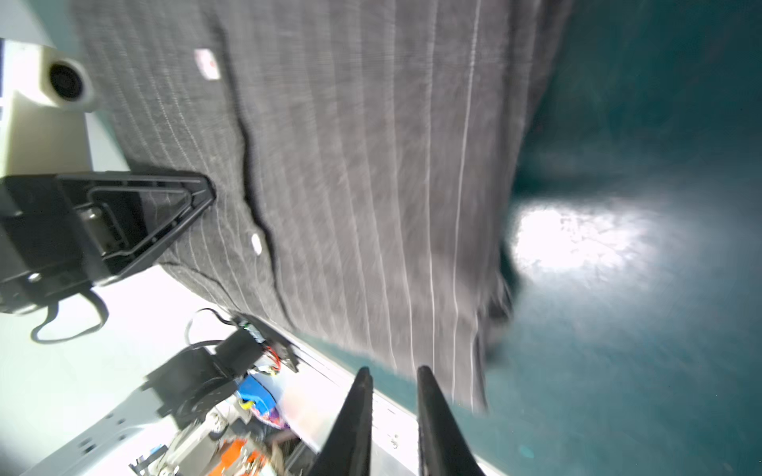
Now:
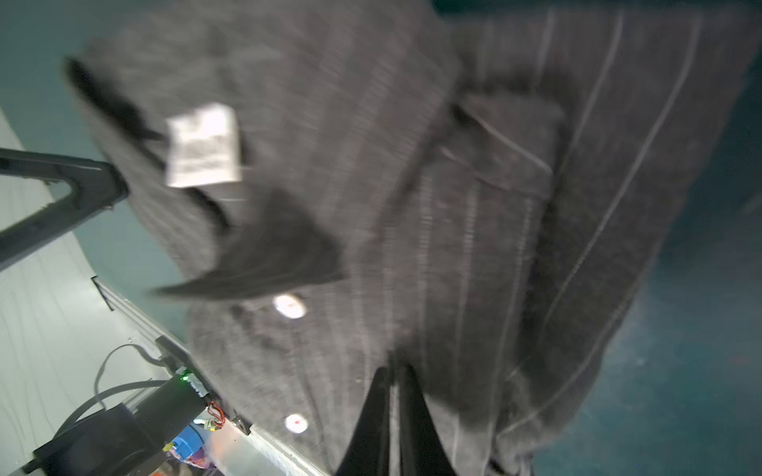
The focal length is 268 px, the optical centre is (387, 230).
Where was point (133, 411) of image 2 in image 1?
[213, 352]
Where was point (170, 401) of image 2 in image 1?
[236, 345]
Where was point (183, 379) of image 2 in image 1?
[245, 329]
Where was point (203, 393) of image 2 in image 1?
[260, 339]
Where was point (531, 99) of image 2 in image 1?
out of view
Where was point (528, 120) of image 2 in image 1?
out of view
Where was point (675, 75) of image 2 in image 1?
out of view
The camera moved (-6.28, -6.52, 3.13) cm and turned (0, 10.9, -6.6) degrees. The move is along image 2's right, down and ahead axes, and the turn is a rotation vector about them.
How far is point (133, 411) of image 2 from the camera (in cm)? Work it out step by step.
Same point in image 1: (213, 352)
Lens distortion: small, but non-square pixels can throw off triangulation
Depth ≈ 32.3 cm
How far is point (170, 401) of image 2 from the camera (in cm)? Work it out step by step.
Same point in image 1: (236, 345)
Lens distortion: small, but non-square pixels can throw off triangulation
Depth ≈ 34.2 cm
